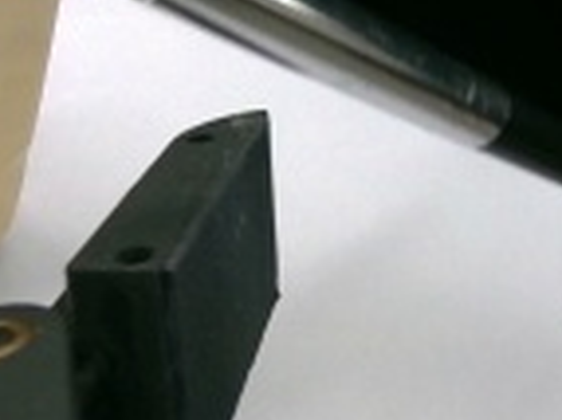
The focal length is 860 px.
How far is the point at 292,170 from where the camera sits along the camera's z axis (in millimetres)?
391

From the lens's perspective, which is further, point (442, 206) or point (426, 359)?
point (442, 206)

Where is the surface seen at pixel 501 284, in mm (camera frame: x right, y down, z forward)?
(97, 33, 369)

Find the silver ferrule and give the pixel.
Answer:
(328, 45)

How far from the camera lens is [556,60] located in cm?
101.1

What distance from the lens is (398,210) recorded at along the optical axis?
0.390 m

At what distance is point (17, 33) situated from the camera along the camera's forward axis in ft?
0.800

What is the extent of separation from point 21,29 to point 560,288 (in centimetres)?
25.0

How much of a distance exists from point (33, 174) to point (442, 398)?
173 millimetres

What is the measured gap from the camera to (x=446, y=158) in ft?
1.430

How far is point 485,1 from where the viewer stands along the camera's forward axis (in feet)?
3.428

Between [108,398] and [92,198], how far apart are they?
0.880ft

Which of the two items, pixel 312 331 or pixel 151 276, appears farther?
pixel 312 331

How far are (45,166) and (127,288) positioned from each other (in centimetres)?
28.4

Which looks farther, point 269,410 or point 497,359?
point 497,359

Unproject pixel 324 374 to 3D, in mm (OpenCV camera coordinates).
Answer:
(16, 56, 303)

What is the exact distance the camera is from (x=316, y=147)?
0.412 metres

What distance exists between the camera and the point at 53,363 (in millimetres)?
71
